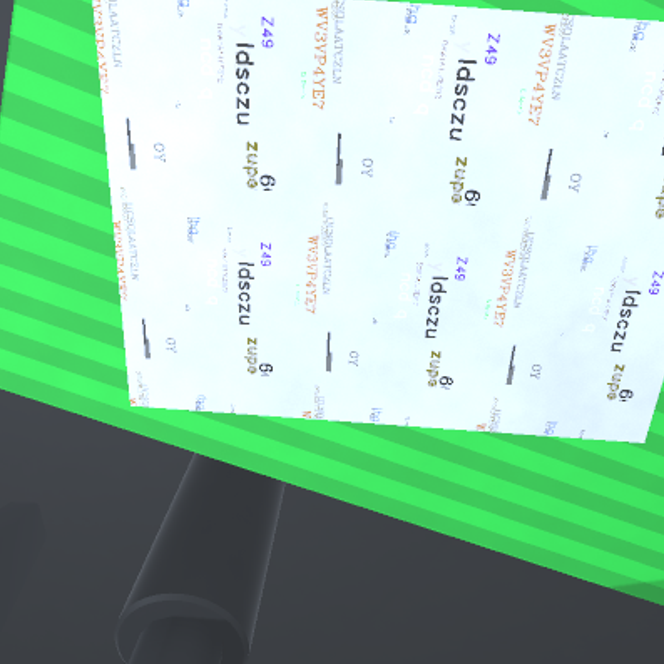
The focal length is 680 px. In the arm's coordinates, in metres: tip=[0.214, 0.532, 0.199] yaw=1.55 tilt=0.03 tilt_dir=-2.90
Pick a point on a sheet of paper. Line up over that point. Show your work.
Sheet of paper: pixel (412, 206)
Going straight down, the gripper lands at: (370, 207)
Offset right in the picture ≈ 0.021 m
Offset up in the picture ≈ 0.001 m
Picture right, in the arm's axes = (cos(yaw), sin(yaw)) = (cos(1.55), sin(1.55)) = (0.021, 1.000)
Picture up, in the arm's axes = (-sin(yaw), cos(yaw)) = (-1.000, 0.021)
Move = offset right × picture right + offset up × picture up = 0.021 × (0.021, 1.000) + 0.001 × (-1.000, 0.021) = (-0.001, 0.021) m
New position = tip + move = (0.214, 0.532) + (-0.001, 0.021) = (0.213, 0.553) m
Length of the move = √((-0.001)² + 0.021²) = 0.021 m
Lined up before moving (within 0.02 m)? 0.021 ≥ 0.02, so no
